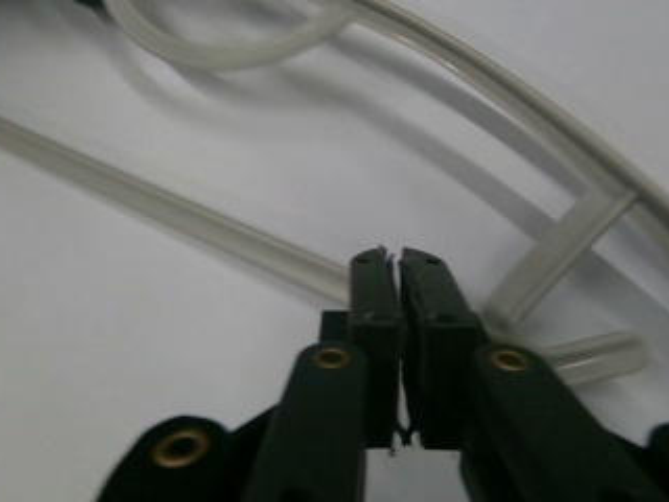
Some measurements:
**So how far away from us is the straight bar at pixel (136,203) in this picture, in cm? Reply in plain English.**
The straight bar at pixel (136,203) sits about 16.4cm away.

**How far is pixel (239,84) from me, looking through this camera, in cm? Reply in plain English.**
About 18.4cm.

**In terms of distance from the camera, does pixel (287,143) exceed pixel (216,312)?**
yes

**Which is the closer of the two, pixel (626,93) or pixel (607,285)? Reply in plain English.**
Pixel (607,285) is the nearer one.

**What is the depth value of pixel (492,145), in cm? Reply in plain English.**
Maybe 15.8cm.

